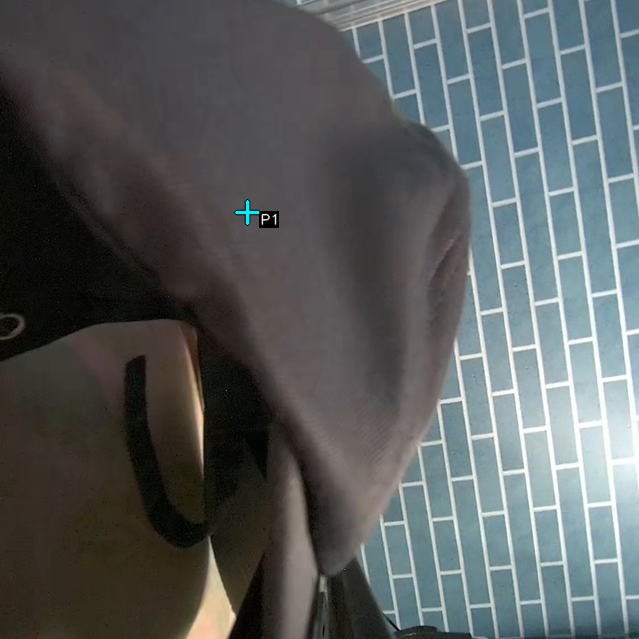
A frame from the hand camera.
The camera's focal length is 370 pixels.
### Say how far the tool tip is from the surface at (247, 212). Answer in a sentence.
It's 0.078 m.

